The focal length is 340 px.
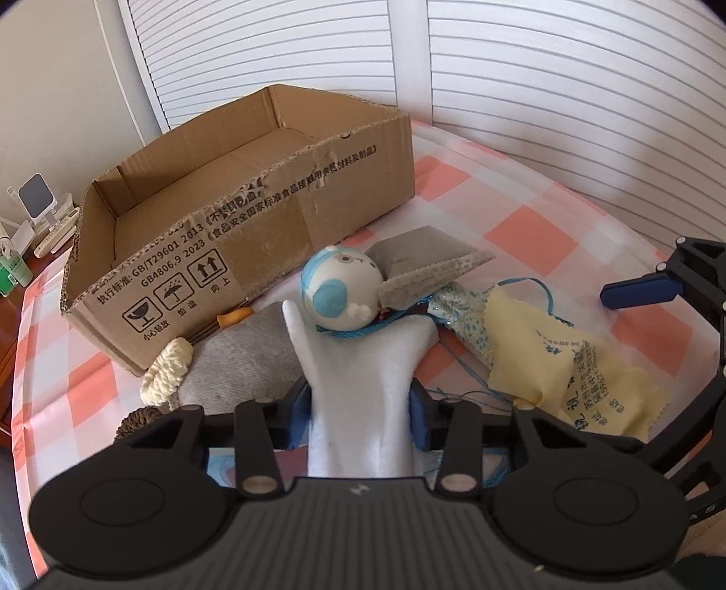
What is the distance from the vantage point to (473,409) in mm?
98

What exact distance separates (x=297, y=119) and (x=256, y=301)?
248 mm

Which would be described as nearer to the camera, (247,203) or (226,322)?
(247,203)

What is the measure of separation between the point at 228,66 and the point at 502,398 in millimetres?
716

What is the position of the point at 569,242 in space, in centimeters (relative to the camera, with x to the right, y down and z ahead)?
(15.8, -4.7, 21.5)

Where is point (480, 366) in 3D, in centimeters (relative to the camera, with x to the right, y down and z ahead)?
(6.6, 3.2, 17.2)

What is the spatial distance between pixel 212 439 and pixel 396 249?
0.141 meters

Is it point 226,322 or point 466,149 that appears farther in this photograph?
point 466,149

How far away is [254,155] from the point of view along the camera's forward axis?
13.46 inches

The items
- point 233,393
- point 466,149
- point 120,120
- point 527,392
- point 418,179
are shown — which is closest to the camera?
point 527,392

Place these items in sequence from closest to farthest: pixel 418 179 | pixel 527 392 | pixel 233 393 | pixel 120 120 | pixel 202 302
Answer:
1. pixel 527 392
2. pixel 233 393
3. pixel 202 302
4. pixel 418 179
5. pixel 120 120

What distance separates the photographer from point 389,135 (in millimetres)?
204

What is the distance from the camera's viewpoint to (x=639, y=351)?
154 mm

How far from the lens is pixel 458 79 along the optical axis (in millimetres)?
338

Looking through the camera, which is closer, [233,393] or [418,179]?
[233,393]

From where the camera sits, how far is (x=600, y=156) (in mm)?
306

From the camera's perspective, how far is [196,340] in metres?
0.204

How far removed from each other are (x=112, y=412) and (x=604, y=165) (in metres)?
0.551

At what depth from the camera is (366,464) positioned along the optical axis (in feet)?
0.387

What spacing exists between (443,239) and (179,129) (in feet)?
1.069

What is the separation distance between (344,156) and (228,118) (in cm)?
24.6

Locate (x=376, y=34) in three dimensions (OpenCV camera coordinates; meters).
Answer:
(0.026, -0.383, 0.364)

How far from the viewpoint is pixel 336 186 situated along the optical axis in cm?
20.5
